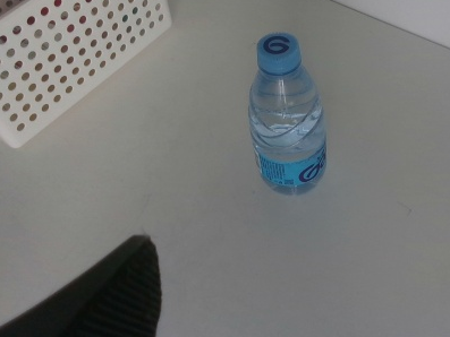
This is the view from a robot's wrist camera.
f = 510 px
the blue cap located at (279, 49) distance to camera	377 mm
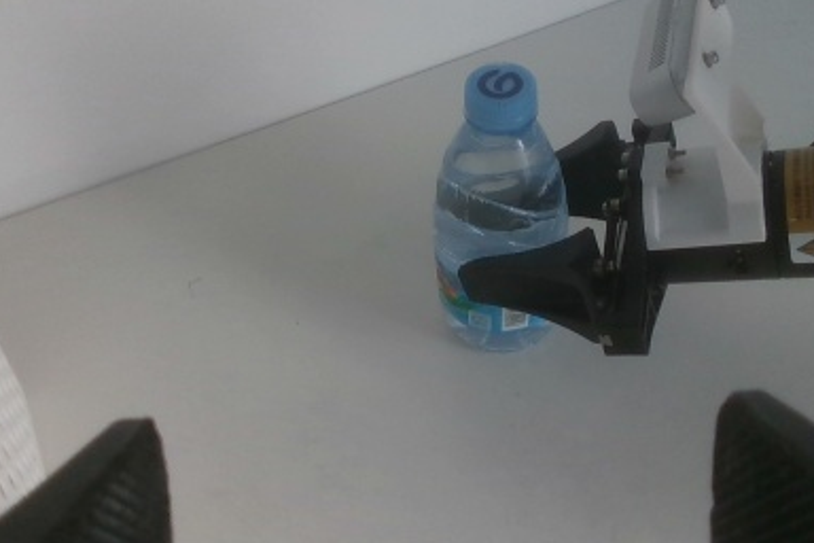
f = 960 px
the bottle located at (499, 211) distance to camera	438 mm
